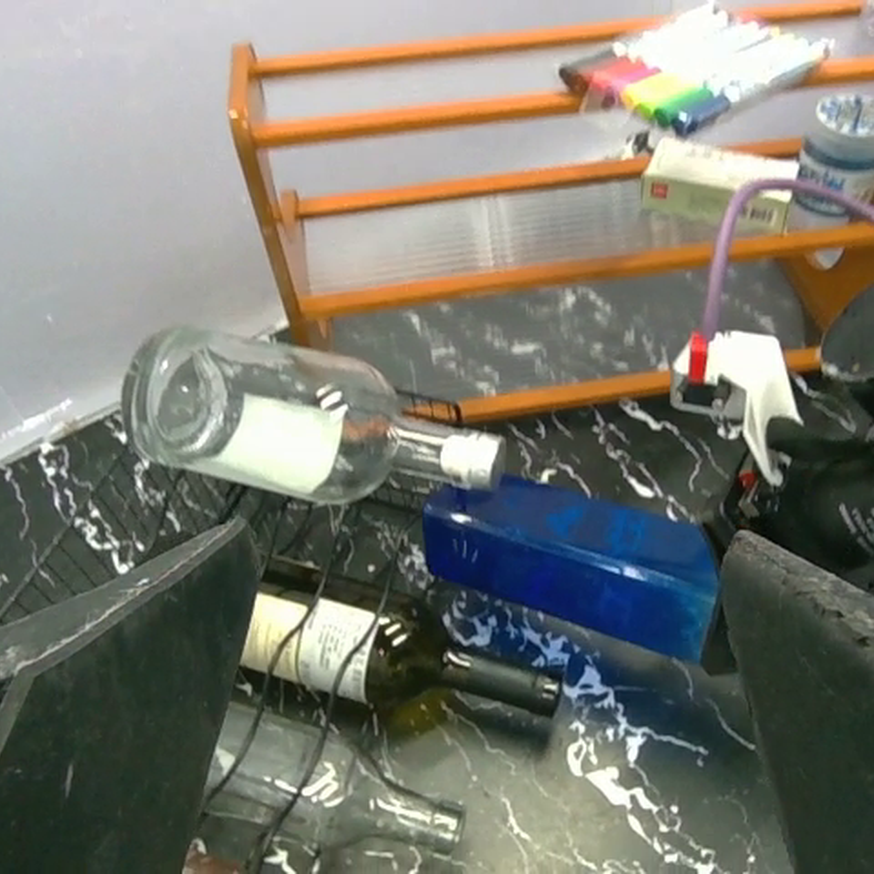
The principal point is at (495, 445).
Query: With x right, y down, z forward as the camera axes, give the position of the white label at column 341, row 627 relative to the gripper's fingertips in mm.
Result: (-93, 95, 336)
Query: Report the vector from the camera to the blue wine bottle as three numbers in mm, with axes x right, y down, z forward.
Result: (52, 65, 443)
